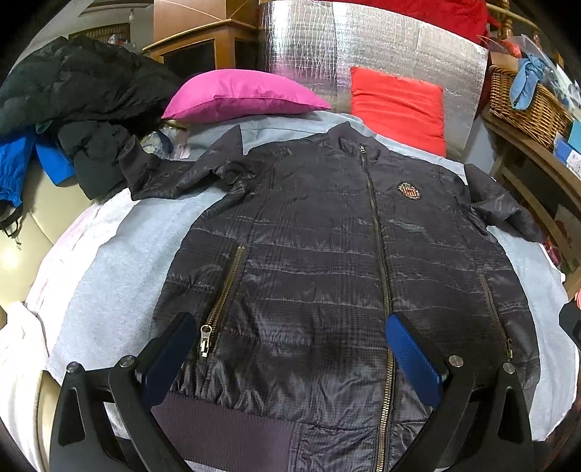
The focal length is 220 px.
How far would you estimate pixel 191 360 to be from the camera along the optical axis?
0.559 ft

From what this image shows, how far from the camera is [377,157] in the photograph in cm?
45.6

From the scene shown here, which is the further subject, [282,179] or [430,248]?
[282,179]

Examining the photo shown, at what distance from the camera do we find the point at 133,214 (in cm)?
36.6

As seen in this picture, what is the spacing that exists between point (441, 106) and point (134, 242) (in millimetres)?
1093

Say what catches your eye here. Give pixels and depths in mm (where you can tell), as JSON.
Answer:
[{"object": "wicker basket", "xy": [537, 117]}, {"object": "light grey blanket", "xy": [120, 283], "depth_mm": 250}, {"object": "red pillow", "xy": [399, 105], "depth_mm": 664}, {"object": "chest badge", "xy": [409, 191], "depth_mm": 363}, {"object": "dark quilted jacket", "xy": [320, 247], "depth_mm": 271}, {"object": "pink pillow", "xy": [240, 94], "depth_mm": 449}]

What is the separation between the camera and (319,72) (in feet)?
2.543

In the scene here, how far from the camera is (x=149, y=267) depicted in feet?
0.882

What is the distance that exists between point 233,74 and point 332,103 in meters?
0.610

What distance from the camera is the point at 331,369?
0.541ft

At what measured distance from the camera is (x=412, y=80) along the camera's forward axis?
0.633 m

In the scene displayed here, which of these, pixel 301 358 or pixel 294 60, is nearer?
pixel 301 358

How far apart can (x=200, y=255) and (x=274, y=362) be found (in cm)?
15.1

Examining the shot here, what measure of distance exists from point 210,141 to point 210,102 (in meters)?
0.146

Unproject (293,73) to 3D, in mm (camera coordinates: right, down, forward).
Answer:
(11, -813, 807)

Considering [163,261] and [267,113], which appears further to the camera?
[267,113]

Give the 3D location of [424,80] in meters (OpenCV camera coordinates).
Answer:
(0.585, -0.731, 0.630)

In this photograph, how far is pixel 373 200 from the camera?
1.116 feet
